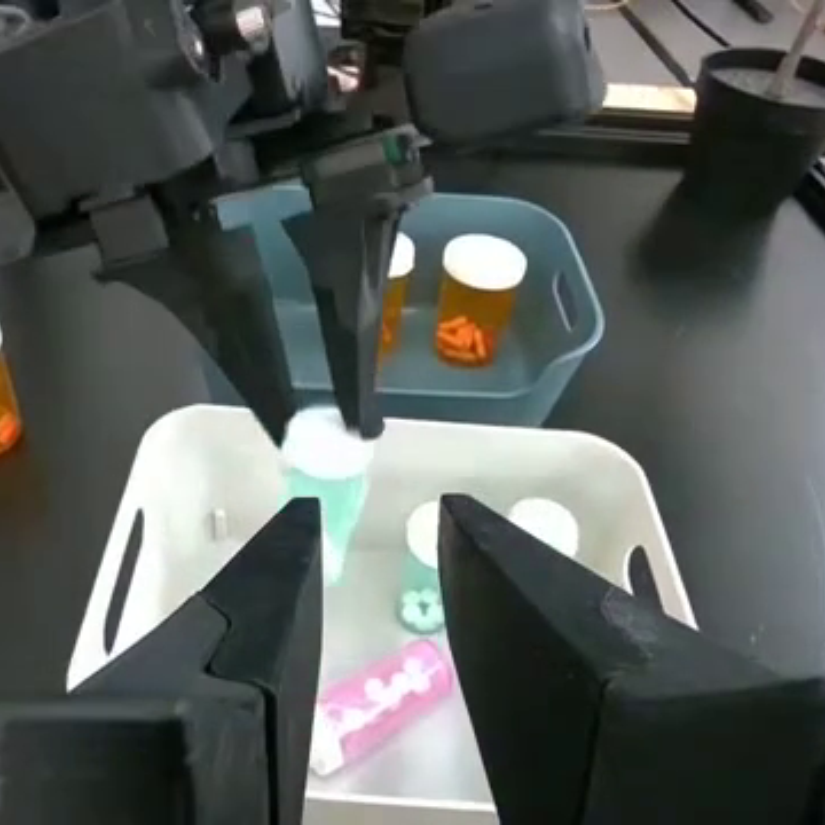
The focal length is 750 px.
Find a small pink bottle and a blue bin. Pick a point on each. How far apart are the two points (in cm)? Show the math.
Small pink bottle: pixel (397, 690), depth ~ 28.3 cm
Blue bin: pixel (431, 399), depth ~ 35.2 cm
Difference in the image plane ~ 11.4 cm
Depth difference = 35.2 - 28.3 = 6.9 cm
Distance = sqrt(difference in the image plane**2 + depth difference**2) = sqrt(11.4**2 + 6.9**2) = 13.3 cm
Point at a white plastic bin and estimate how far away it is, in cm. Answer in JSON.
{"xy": [202, 491], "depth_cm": 32.0}
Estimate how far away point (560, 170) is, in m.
0.634
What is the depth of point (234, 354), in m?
0.222
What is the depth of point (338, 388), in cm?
21.9
